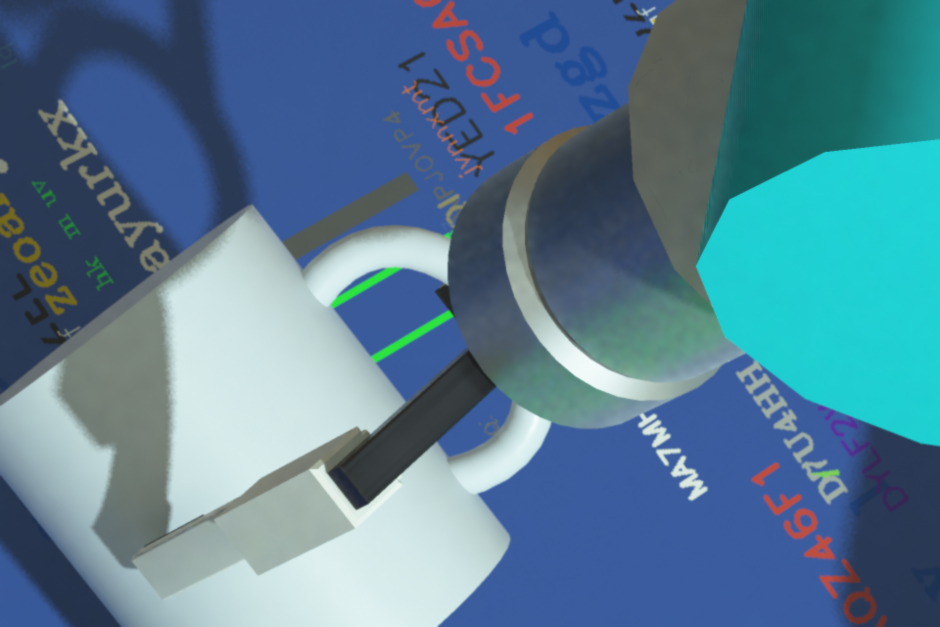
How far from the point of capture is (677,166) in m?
0.584

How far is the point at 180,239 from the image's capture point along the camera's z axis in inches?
36.05

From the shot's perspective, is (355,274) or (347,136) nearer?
(355,274)

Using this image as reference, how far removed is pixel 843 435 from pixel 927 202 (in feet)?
1.533

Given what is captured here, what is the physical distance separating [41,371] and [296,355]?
0.059m

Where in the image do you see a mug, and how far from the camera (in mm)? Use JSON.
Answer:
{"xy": [231, 414], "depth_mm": 748}

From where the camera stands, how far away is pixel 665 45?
59.5 cm

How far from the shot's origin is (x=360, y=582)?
2.468 ft

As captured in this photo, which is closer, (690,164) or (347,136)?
(690,164)

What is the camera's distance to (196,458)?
0.746 m

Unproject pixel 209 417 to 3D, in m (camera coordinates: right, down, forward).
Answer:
(-0.058, 0.023, 0.746)

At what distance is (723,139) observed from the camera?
1.796ft

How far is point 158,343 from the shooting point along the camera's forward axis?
0.745 m

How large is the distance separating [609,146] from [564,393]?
5.6 cm

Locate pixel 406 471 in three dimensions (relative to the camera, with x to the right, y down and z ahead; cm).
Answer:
(-1.4, 3.6, 76.6)

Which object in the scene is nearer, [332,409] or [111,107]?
[332,409]

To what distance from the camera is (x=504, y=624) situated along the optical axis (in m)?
0.908

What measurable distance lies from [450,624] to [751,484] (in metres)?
0.105
